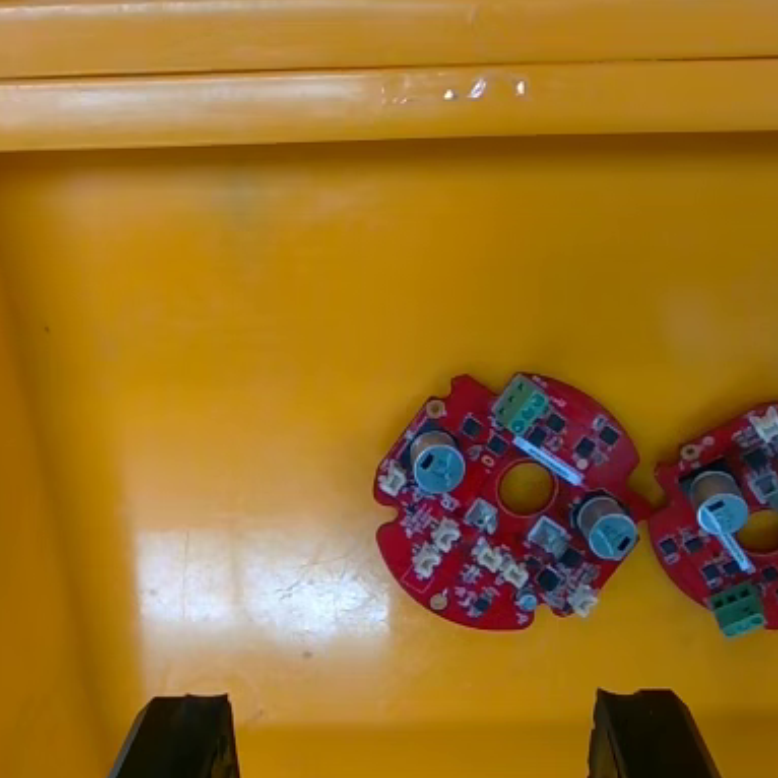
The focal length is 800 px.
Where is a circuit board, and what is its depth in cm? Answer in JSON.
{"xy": [468, 553], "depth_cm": 27.0}
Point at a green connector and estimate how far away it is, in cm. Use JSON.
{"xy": [734, 612], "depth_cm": 28.4}
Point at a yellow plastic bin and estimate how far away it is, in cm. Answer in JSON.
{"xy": [657, 70], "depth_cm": 17.2}
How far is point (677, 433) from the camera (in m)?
0.272
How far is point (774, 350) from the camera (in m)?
0.262
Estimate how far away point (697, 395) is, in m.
0.267
